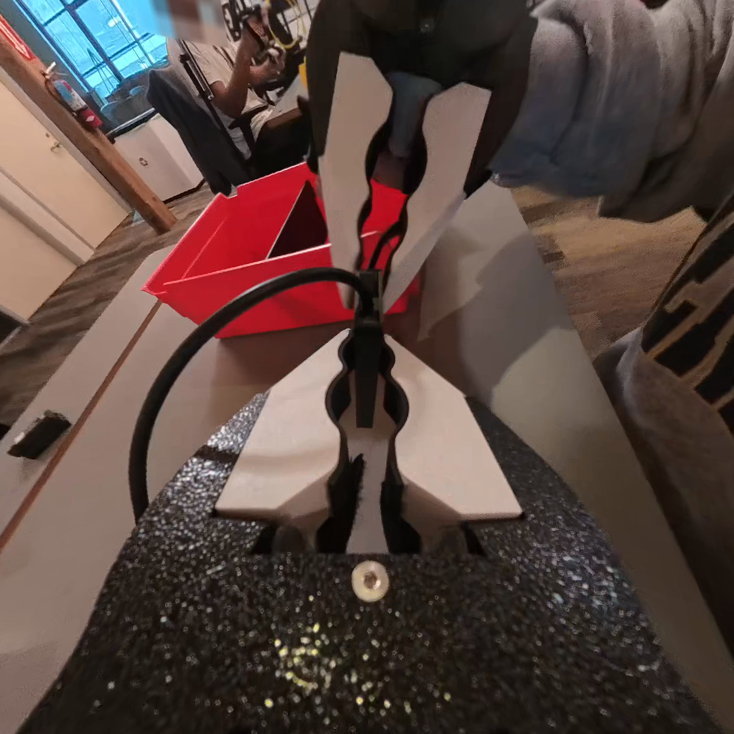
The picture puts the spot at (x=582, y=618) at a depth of 4.6cm.
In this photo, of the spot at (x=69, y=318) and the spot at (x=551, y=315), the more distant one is the spot at (x=69, y=318).
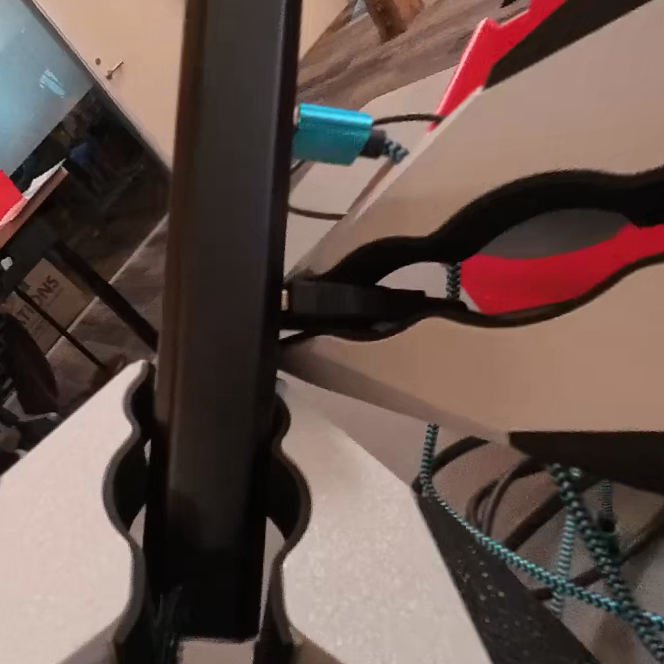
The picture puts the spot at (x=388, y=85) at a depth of 324.2cm.
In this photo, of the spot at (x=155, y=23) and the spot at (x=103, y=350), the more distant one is the spot at (x=155, y=23).
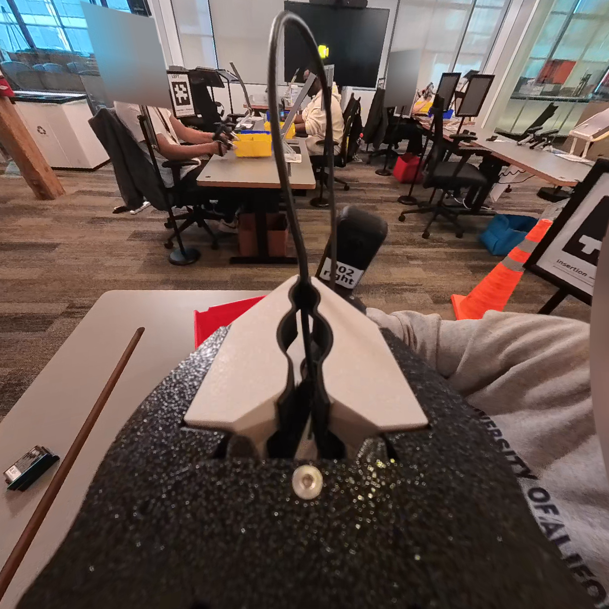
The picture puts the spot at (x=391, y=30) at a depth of 484.3cm.
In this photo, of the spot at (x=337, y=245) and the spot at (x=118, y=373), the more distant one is the spot at (x=118, y=373).
